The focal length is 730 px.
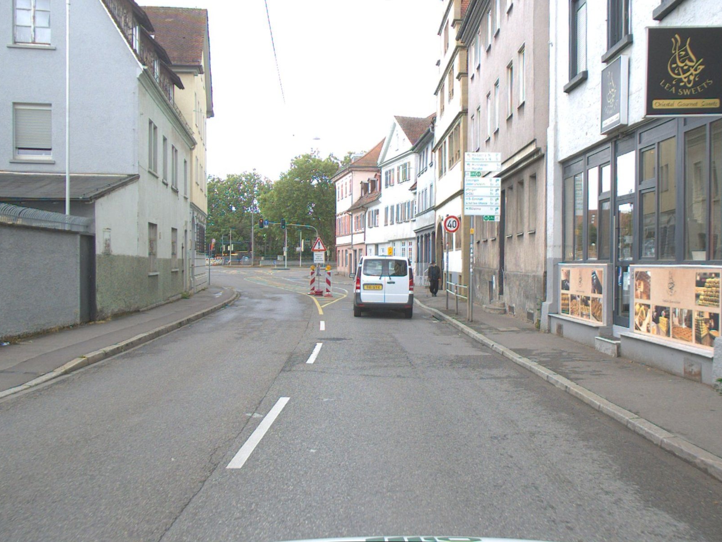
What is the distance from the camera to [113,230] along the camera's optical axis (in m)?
19.9

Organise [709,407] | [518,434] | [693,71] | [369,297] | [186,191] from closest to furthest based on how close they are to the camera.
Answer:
[518,434] < [709,407] < [693,71] < [369,297] < [186,191]

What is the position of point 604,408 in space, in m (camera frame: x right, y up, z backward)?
(2.77, -1.49, -8.18)

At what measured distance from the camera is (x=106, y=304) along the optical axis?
1924cm

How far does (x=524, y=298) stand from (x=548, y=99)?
17.2 ft

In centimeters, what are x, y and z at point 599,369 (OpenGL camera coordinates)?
(352, -138, -1063)

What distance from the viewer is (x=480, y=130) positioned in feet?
87.2

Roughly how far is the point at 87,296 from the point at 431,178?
31.3m

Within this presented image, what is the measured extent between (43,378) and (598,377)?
786 cm

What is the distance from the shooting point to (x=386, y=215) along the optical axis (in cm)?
6490

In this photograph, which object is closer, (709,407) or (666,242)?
(709,407)

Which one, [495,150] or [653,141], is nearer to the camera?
[653,141]

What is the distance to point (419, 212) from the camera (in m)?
52.7

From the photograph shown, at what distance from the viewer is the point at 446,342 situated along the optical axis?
15946 mm

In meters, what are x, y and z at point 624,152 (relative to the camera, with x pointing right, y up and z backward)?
(4.64, 1.98, -12.64)

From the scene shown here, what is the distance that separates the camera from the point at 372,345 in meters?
14.7

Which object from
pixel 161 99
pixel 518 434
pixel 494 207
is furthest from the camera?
pixel 161 99

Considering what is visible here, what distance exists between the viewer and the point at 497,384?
10.1 metres

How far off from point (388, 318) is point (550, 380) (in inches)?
514

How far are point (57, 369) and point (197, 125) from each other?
29.4 m

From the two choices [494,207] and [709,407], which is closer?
[709,407]

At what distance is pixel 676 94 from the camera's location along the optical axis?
27.6 ft

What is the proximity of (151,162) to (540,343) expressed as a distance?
15709 mm
